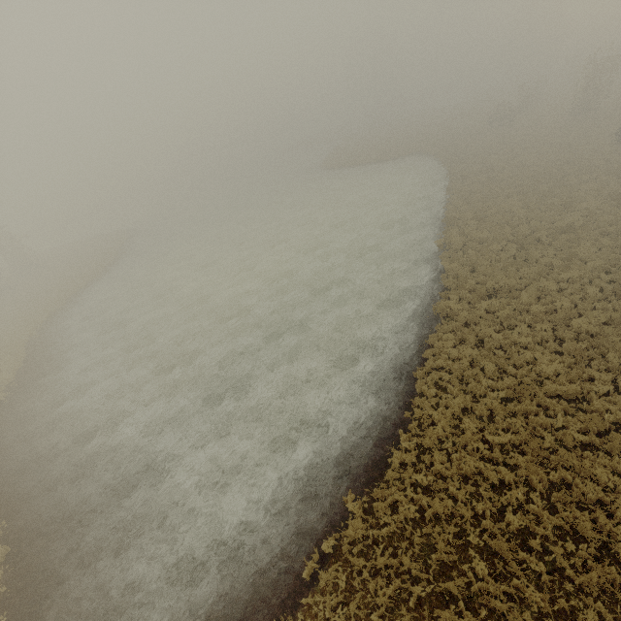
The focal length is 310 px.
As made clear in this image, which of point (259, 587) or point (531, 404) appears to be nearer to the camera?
point (259, 587)

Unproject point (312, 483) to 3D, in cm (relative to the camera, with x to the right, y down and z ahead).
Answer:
(9, 635, 1138)

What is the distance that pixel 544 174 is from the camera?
88.1 ft

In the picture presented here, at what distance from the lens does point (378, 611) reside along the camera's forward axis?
7.99 metres

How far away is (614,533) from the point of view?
799cm

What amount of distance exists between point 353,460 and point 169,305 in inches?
837

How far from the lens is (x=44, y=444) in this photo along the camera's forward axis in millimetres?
16594

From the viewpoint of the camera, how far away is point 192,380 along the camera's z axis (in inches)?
704

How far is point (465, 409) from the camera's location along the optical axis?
12.0m

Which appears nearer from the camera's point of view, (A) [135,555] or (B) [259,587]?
(B) [259,587]

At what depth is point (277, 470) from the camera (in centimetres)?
1225

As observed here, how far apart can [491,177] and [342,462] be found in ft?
96.4

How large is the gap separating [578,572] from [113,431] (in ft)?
62.3

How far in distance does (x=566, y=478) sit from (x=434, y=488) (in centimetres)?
381

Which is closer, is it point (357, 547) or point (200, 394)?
point (357, 547)

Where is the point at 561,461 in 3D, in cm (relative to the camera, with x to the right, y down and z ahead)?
(782, 470, 968)

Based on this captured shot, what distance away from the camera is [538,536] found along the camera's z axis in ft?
28.1

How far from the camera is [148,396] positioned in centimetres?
1772

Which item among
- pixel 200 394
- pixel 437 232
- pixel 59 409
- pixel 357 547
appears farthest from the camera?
pixel 437 232

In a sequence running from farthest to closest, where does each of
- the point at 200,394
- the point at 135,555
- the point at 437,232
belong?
the point at 437,232
the point at 200,394
the point at 135,555
